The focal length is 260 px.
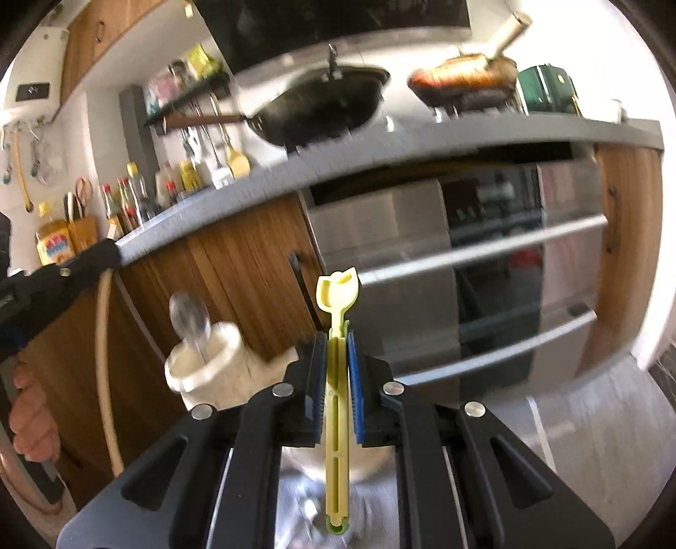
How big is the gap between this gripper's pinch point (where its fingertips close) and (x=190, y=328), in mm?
169

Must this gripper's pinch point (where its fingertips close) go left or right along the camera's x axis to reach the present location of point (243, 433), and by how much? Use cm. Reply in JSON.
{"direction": "left", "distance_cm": 2.6}

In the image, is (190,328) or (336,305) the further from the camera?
(190,328)

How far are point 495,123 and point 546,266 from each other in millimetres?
280

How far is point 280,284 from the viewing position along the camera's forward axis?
0.425 meters

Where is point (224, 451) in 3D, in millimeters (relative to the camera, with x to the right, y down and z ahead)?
(-35, 55, 63)

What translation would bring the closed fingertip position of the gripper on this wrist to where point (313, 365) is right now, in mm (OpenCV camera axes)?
(-9, -3, -36)

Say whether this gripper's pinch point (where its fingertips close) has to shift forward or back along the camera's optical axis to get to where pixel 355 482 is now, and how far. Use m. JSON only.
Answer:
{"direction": "forward", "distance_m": 0.065}

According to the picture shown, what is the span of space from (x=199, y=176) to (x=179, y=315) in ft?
2.891

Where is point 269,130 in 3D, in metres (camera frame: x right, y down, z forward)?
(-0.148, -0.332, 0.511)

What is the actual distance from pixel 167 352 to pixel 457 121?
2.454 ft

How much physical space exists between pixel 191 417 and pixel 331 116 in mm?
576

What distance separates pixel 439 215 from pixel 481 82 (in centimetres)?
38.5

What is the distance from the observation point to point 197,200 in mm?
347

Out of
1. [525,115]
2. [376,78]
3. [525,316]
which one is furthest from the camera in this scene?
[376,78]

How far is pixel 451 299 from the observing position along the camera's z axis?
0.412 m

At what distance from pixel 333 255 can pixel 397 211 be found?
0.386 ft

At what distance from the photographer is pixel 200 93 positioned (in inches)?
27.97

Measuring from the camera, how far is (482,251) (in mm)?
329

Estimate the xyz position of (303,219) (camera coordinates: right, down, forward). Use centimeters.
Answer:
(-4.6, -8.5, 37.9)

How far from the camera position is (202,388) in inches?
6.61

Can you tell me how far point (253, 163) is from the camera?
0.876 meters

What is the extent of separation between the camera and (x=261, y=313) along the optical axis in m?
0.451

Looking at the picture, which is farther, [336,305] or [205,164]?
[205,164]

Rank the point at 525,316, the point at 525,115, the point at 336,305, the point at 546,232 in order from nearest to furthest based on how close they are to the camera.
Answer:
the point at 336,305 → the point at 525,115 → the point at 546,232 → the point at 525,316

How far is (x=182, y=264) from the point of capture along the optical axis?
0.426m
